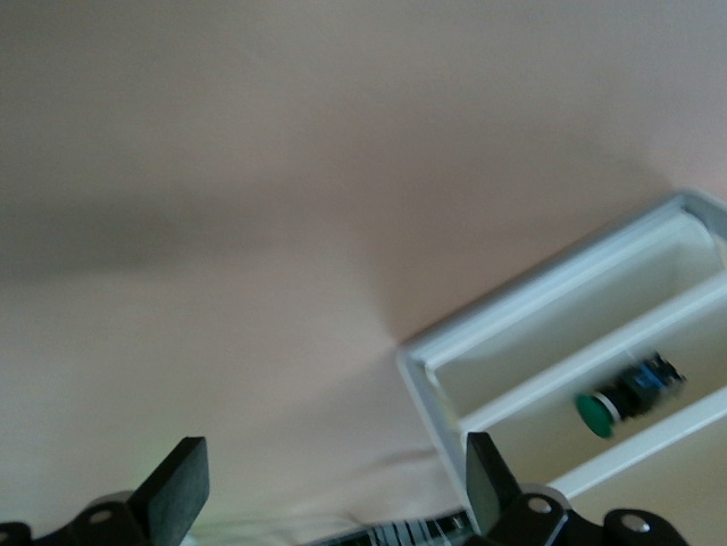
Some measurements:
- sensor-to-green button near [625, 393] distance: 35.6 cm
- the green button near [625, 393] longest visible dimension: 8.3 cm
